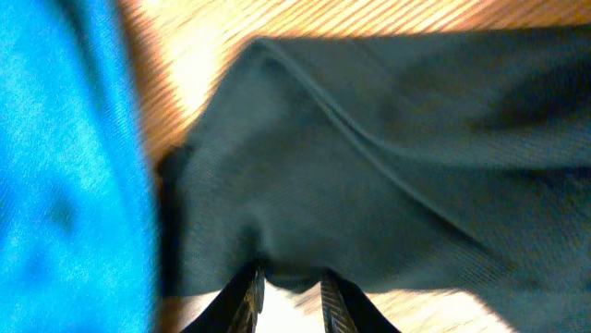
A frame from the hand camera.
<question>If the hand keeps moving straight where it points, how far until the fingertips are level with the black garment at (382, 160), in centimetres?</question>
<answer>Around 1.4cm.</answer>
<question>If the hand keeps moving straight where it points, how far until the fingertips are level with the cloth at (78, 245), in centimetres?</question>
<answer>Around 0.7cm.</answer>
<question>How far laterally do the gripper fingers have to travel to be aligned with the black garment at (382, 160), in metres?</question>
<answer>Right by 0.028m.</answer>
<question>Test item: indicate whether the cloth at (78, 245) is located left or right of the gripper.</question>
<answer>Left.</answer>
